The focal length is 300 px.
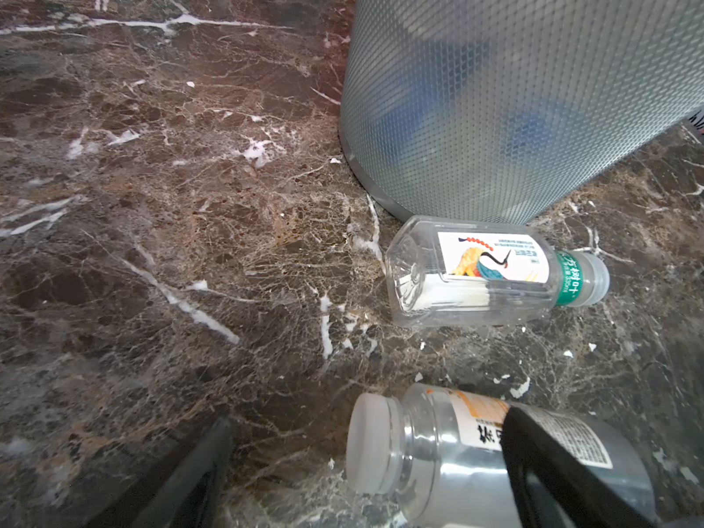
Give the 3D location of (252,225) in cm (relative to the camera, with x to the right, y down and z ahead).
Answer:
(-7.1, -2.6, 21.6)

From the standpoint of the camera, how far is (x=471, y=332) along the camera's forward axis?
22.1 centimetres

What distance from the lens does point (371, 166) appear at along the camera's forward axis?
23.0cm

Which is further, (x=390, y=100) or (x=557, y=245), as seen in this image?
(x=557, y=245)

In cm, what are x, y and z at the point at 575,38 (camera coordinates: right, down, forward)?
(9.1, -8.5, 11.3)

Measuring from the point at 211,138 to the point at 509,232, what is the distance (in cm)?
23.1

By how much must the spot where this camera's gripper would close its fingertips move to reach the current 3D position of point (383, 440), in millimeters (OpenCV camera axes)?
(11, 26, 39)

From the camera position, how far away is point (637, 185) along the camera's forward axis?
355 mm

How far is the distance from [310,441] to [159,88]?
0.275m

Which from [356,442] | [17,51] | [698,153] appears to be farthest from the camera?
[698,153]

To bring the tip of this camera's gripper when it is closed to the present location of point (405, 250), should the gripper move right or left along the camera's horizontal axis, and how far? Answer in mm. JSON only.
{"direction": "right", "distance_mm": 31}

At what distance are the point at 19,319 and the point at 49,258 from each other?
0.111ft

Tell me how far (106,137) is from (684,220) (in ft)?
1.979

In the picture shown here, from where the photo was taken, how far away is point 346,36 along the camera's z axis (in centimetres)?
33.5

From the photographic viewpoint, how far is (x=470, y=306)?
0.561 ft

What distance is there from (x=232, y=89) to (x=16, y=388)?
0.237 metres

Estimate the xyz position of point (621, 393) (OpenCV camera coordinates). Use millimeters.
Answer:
(215, 96, 229)

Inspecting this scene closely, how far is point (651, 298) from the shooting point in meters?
0.280

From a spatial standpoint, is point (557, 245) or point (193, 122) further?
point (557, 245)

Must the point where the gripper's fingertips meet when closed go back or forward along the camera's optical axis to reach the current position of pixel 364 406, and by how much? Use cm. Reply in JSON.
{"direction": "forward", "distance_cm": 5.3}

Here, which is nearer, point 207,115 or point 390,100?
point 390,100

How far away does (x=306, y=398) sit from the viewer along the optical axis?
0.179 m

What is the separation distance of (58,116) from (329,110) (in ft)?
0.665

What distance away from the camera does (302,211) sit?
0.755 ft

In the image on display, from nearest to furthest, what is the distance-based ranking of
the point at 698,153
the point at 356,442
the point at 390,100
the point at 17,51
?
1. the point at 356,442
2. the point at 390,100
3. the point at 17,51
4. the point at 698,153

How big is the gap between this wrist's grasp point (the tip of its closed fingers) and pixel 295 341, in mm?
103

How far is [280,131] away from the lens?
0.257 m
